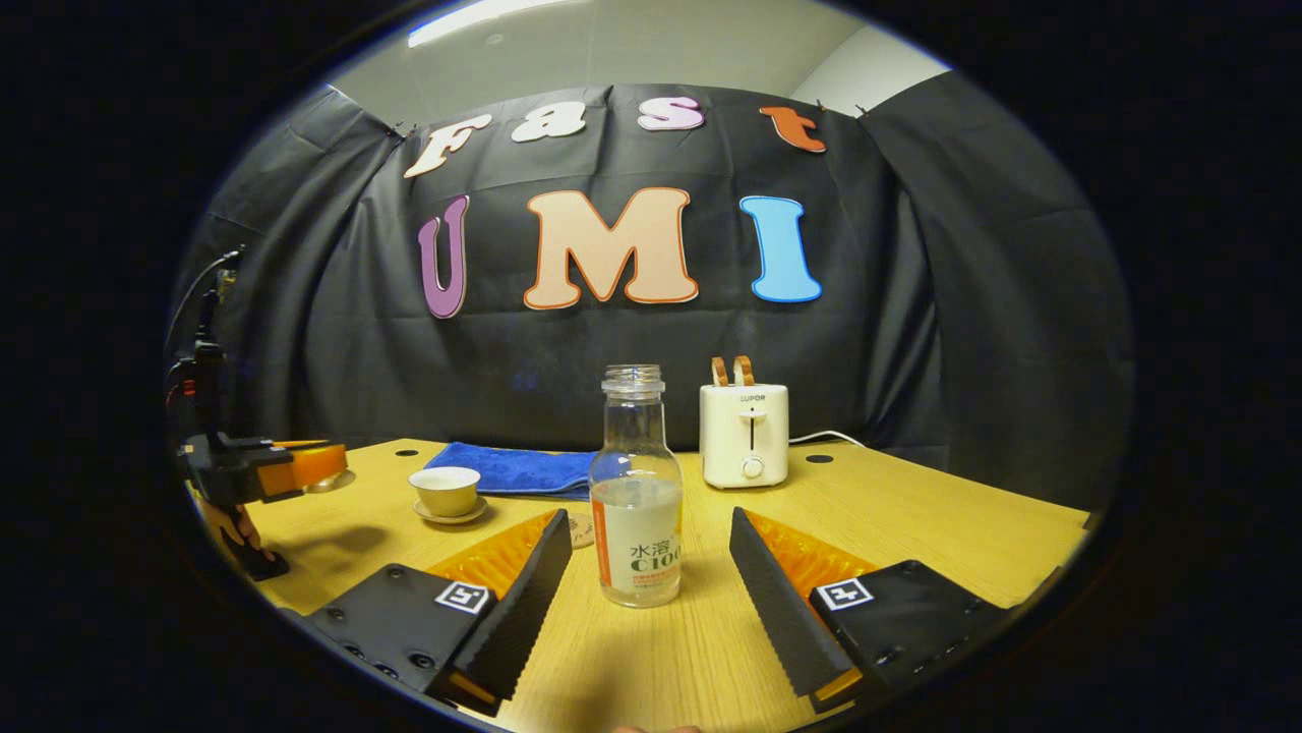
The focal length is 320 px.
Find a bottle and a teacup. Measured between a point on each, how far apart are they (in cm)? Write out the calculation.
Bottle: at (635, 471), depth ≈ 18.8 cm
Teacup: at (445, 485), depth ≈ 29.4 cm
Offset in the image plane ≈ 23.9 cm
Depth offset = 29.4 - 18.8 = 10.6 cm
Distance = √(offset in the image plane² + depth offset²) = √(23.9² + 10.6²) = 26.1 cm
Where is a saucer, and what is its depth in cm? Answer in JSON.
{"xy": [481, 505], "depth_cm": 32.2}
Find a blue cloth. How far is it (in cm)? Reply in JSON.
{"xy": [517, 471], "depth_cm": 44.4}
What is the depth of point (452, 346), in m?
0.65
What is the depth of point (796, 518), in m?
0.33
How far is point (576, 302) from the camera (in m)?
0.65
